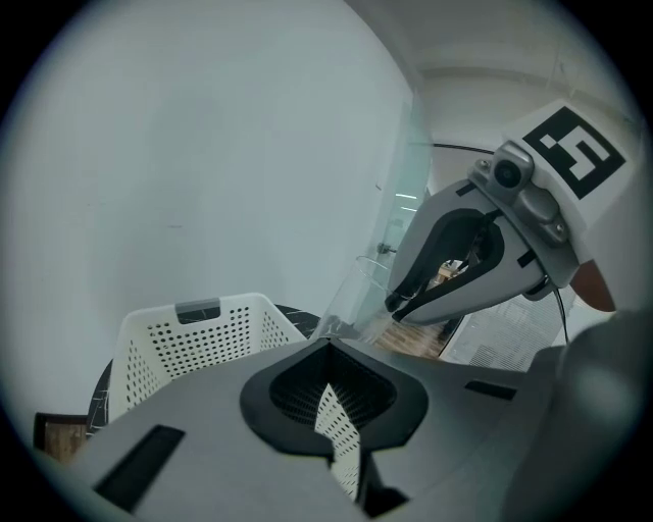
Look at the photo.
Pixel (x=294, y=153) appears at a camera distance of 526 mm.
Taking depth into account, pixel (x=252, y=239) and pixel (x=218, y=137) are 369 mm apart.
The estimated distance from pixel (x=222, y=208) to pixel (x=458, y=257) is 588 mm.
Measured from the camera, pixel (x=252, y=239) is 547 mm away.
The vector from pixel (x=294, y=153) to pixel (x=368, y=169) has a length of 510 mm.
